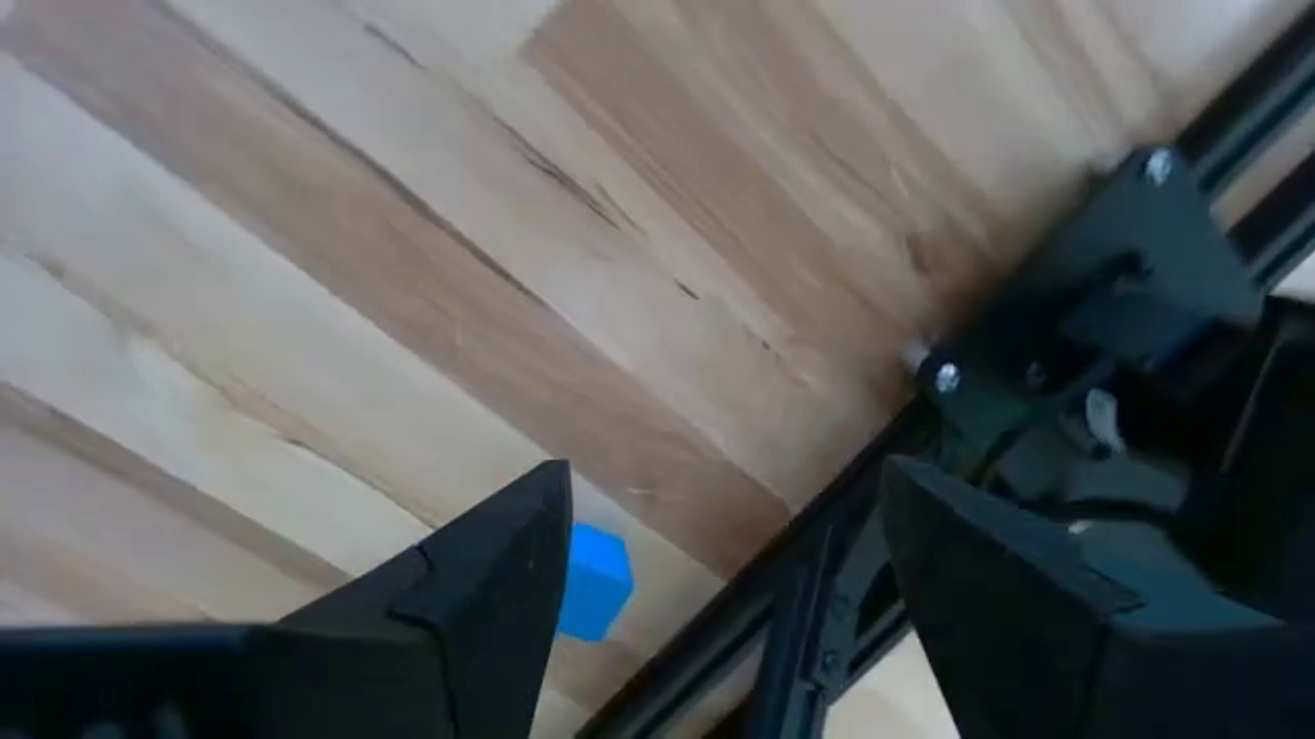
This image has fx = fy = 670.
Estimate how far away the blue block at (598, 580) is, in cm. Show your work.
Real size ≈ 4.2 cm
Edges: (590, 641), (606, 531)
Size in pixels = √((606 − 590)² + (641 − 531)²) = 111 px
Distance = focal length × real size ÷ size in pixels = 670 × 4.2 ÷ 111 = 25.4 cm
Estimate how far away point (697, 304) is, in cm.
25.1
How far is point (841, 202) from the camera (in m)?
0.250
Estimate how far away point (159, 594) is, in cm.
24.4
